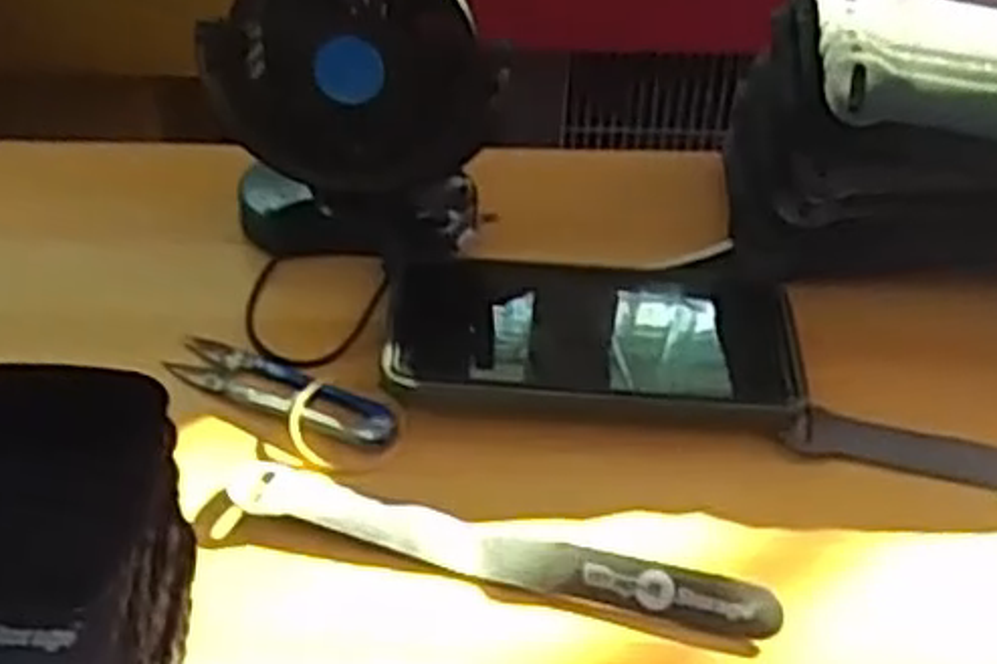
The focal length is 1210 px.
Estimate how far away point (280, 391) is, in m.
0.485
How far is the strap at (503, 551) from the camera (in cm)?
43.0
